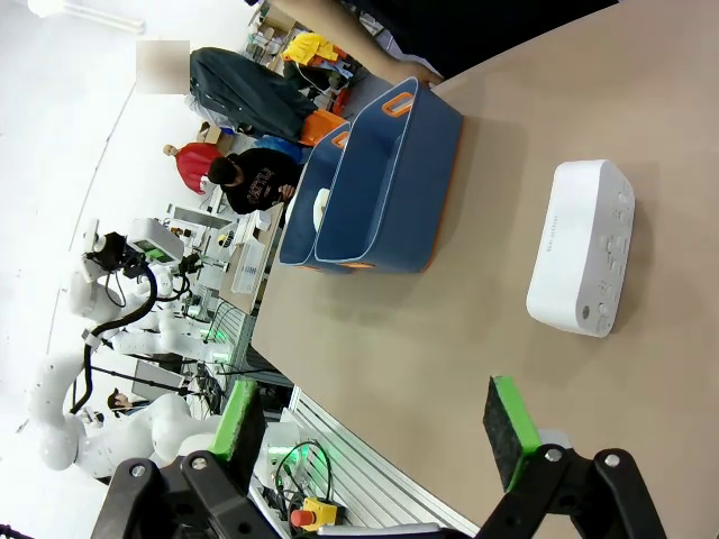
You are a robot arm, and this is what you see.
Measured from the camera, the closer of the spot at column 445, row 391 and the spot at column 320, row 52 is the spot at column 445, row 391.
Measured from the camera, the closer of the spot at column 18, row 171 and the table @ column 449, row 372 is the table @ column 449, row 372.
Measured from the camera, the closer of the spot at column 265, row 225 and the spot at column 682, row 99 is the spot at column 682, row 99.
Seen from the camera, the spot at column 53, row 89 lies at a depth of 3.36 meters.
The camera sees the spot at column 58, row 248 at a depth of 3.66 meters.
